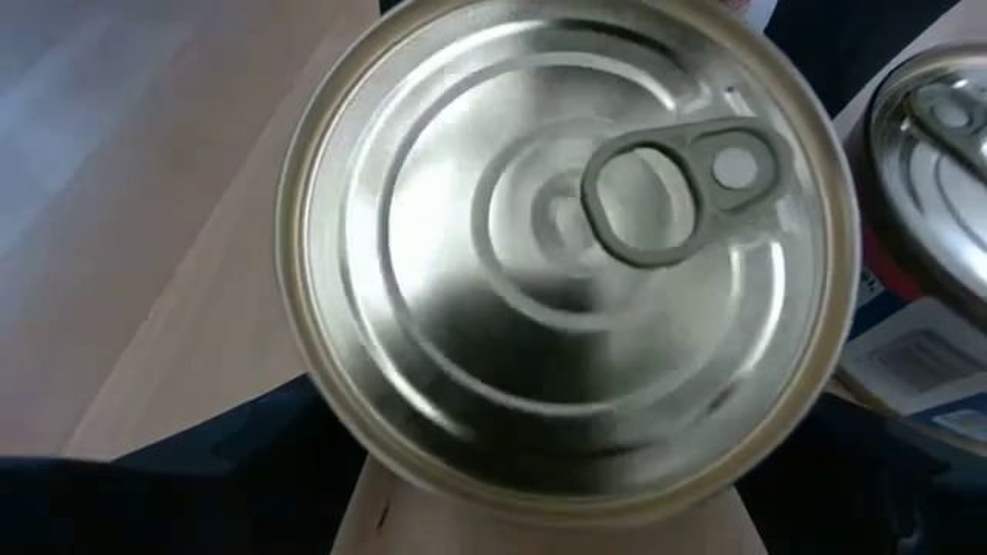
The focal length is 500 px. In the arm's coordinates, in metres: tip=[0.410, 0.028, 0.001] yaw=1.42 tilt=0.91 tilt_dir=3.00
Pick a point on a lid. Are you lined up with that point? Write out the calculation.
Lid: at (571, 247)
Spot straight below the gripper: (544, 369)
Error right in the image ≈ 0.001 m
Error up in the image ≈ 0.000 m
Image right, in the arm's axes = (cos(yaw), sin(yaw)) = (cos(1.42), sin(1.42)) = (0.150, 0.989)
Image up, in the arm's axes = (-sin(yaw), cos(yaw)) = (-0.989, 0.150)
Move = error right * image right + error up * image up = 0.001 * (0.150, 0.989) + 0.000 * (-0.989, 0.150) = (0.000, 0.001) m
New position = tip + move = (0.410, 0.028) + (0.000, 0.001) = (0.410, 0.029) m
Distance to move = sqrt(0.000^2 + 0.001^2) = 0.001 m
Lined up (within 0.02 m)? 0.001 < 0.02, so yes
